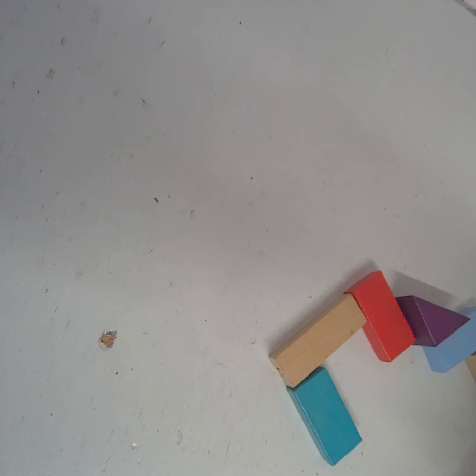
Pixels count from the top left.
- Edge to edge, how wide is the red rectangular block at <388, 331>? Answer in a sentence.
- A grasp on the red rectangular block at <388, 331> requires a jaw opening of about 3.3 cm.
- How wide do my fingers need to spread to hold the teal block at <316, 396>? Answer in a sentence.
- To fit around the teal block at <316, 396>, the fingers should spread 3.2 cm.
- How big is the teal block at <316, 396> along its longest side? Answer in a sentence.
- The longest measurement of the teal block at <316, 396> is around 6.0 cm.
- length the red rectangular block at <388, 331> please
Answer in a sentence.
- The physical length of the red rectangular block at <388, 331> comes to roughly 6.1 cm.
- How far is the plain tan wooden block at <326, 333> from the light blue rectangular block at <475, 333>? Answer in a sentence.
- Going straight from the plain tan wooden block at <326, 333> to the light blue rectangular block at <475, 333> covers 14.0 cm.
